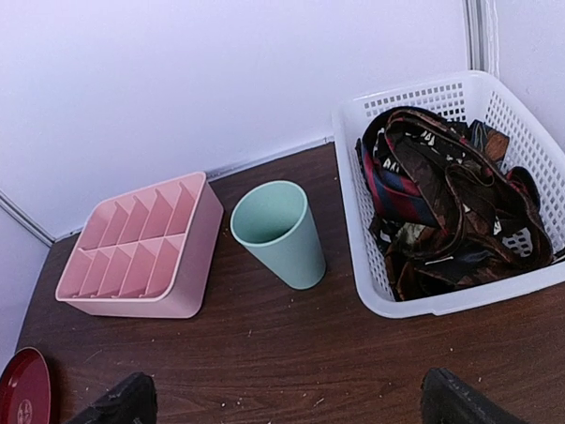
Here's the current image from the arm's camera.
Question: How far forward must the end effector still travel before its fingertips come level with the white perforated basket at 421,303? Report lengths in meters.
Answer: 0.131 m in the pointing direction.

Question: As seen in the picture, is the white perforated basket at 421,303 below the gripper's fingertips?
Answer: No.

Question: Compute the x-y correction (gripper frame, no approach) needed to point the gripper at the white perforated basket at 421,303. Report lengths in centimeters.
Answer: Move the gripper 11.1 cm right and 6.9 cm down.

